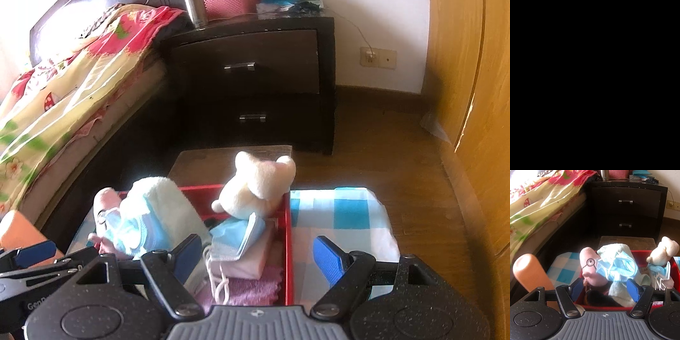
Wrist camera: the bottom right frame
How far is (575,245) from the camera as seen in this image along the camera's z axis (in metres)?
0.65

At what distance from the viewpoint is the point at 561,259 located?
442 mm

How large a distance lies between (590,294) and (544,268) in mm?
269

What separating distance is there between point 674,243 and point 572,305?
0.30 m

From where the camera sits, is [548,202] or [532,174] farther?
[532,174]

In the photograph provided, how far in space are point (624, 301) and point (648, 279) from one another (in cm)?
9.4

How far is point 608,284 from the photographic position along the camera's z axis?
271 millimetres

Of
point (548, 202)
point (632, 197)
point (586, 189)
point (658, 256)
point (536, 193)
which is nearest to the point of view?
point (658, 256)

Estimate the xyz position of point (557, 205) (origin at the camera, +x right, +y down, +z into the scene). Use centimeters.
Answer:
(-17.4, -22.5, 44.7)

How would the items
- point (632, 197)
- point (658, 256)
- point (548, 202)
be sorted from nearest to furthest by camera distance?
point (658, 256)
point (548, 202)
point (632, 197)

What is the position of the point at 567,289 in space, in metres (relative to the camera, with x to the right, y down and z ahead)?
(-0.027, 0.032, 0.098)

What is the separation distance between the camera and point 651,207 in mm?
603

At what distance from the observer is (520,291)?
302 mm

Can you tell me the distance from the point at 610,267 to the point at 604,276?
2.5cm

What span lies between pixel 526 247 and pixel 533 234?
5.6 cm

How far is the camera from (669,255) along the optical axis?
25.9 cm

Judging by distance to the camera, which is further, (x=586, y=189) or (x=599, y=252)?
(x=586, y=189)

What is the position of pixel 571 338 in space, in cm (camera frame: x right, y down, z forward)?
(-1.3, 4.0, 4.1)

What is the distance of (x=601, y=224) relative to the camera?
0.83 meters

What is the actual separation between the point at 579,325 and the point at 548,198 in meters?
0.60

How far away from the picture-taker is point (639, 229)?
29.67 inches

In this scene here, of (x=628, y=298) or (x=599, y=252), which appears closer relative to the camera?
(x=628, y=298)

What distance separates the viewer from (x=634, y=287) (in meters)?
0.11
